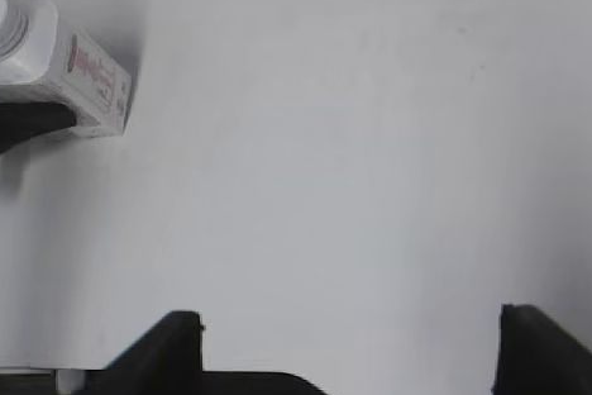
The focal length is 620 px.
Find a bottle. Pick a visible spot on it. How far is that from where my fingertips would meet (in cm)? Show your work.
Where the fingertips would meet: pixel (350, 355), depth ≈ 12.1 cm
Bottle: pixel (27, 57), depth ≈ 36.3 cm
Ahead = object depth - fingertip depth = 36.3 - 12.1 = 24.2 cm
Right of the fingertips ≈ -19.0 cm
Down from the fingertips ≈ -12.3 cm
Straight-line distance = √(ahead² + right² + down²) = √(24.2² + (-19.0)² + (-12.3)²) = 33.1 cm
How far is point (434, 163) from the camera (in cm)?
40.3
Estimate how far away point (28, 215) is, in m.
0.46
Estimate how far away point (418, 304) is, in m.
0.38
